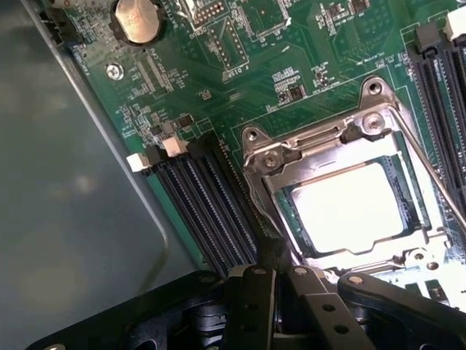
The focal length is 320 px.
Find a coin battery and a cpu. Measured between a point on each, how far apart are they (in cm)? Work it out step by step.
Coin battery: pixel (139, 16), depth ~ 13.3 cm
Cpu: pixel (348, 207), depth ~ 14.5 cm
Offset in the image plane ~ 12.1 cm
Depth offset = 14.5 - 13.3 = 1.2 cm
Total distance = sqrt(offset in the image plane**2 + depth offset**2) = sqrt(12.1**2 + 1.2**2) = 12.2 cm
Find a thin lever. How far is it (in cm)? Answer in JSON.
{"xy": [454, 207], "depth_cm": 13.9}
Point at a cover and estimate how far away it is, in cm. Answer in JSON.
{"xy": [319, 171], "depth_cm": 14.2}
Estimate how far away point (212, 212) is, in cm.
16.7
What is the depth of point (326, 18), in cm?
12.5
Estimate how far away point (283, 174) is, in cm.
14.6
